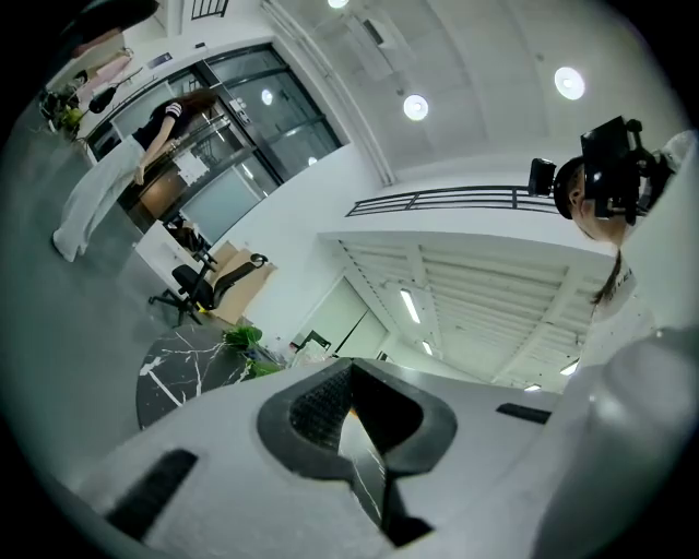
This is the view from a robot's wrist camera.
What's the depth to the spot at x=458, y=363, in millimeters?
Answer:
4323 mm
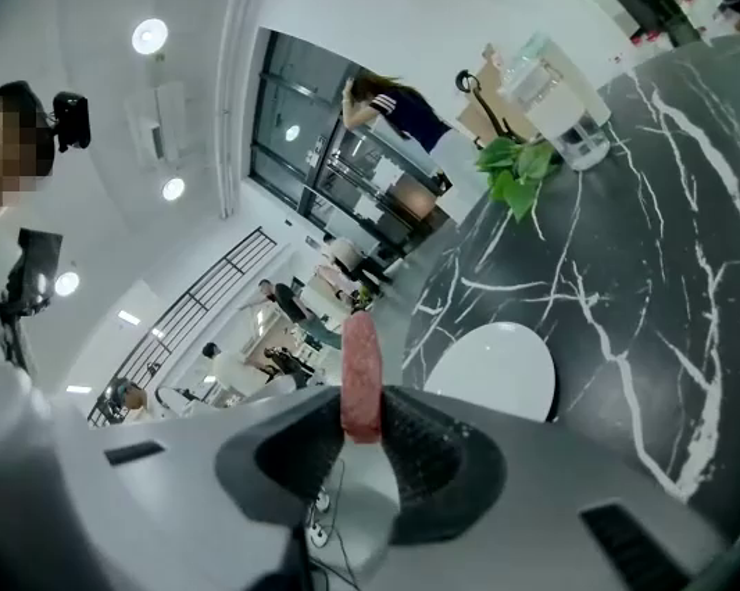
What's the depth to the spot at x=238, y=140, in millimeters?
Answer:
3322 mm
